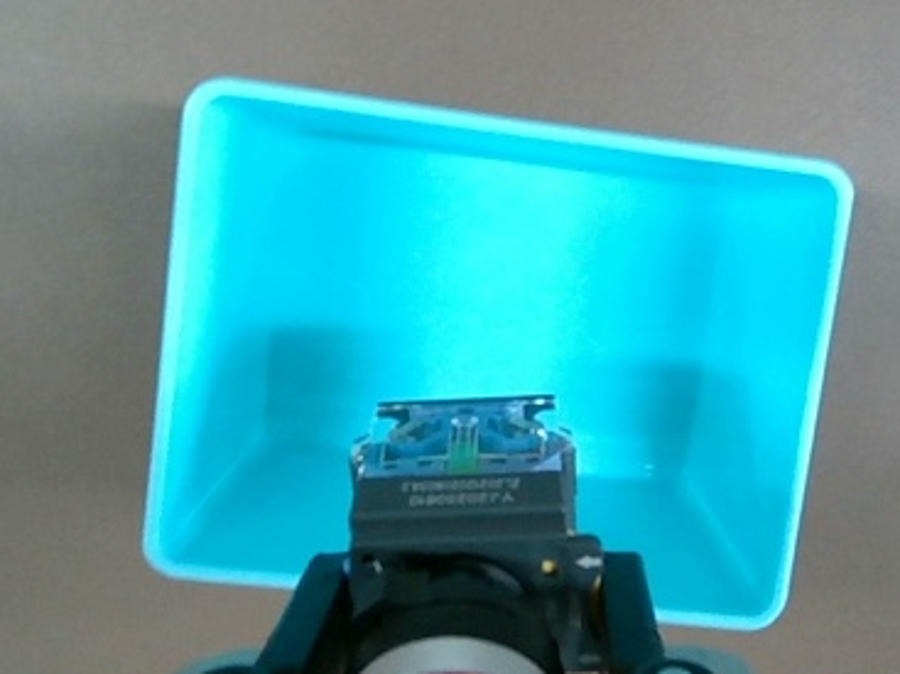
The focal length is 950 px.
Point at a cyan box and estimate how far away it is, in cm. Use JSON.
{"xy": [373, 251], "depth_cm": 27.0}
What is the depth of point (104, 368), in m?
0.267
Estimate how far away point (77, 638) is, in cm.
27.5
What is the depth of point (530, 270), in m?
0.274
